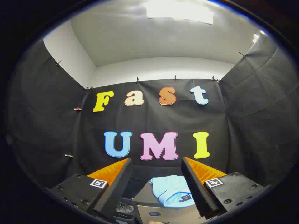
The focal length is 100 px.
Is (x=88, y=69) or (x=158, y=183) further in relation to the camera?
(x=88, y=69)

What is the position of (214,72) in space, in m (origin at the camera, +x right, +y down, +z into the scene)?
(1.356, -0.982, 1.641)

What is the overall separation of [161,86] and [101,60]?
6.519 ft

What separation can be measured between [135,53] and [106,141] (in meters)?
2.13

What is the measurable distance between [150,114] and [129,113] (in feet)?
0.74

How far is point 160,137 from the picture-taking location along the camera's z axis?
34.53 inches

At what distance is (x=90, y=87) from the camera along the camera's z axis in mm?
1326

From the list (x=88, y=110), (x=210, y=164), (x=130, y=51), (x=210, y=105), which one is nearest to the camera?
(x=210, y=164)

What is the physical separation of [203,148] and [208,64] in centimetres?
211.6

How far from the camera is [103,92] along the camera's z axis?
4.160ft

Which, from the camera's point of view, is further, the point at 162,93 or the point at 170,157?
the point at 162,93

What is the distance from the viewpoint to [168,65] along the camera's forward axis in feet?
6.05

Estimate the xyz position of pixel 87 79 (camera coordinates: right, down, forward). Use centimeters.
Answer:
(-148.7, -87.1, 189.3)

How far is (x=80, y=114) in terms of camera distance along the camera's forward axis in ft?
3.73

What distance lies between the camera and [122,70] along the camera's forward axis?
6.481ft

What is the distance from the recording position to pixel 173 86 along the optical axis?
3.726 ft

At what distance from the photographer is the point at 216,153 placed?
70.4cm

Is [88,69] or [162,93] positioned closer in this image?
[162,93]

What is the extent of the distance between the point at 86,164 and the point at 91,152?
207mm

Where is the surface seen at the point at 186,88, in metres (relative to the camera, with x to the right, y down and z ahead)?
(0.425, -0.321, 1.096)

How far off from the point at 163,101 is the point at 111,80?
55.08 inches

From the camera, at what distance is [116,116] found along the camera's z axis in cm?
105.5

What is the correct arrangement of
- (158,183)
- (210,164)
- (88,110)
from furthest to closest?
(88,110) > (210,164) > (158,183)
